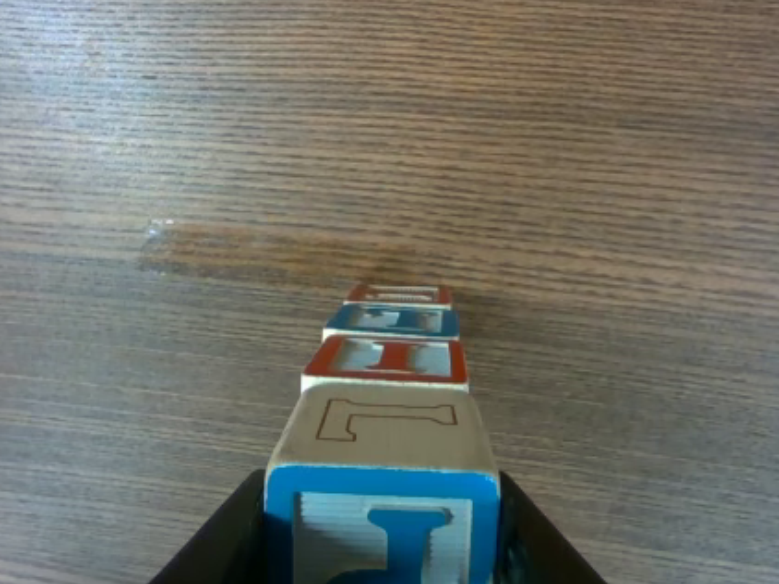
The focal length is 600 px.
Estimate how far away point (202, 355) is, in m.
0.20
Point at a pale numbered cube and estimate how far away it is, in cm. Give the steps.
Pixel: (383, 481)
Endpoints: (264, 498), (499, 498)
Size in the image = 499 - 264 = 235 px
True size ≈ 3.0 cm
Depth = focal length · true size / size in the image = 600 · 3.0 / 235 = 7.7 cm
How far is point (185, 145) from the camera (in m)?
0.19
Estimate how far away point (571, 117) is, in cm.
17.9
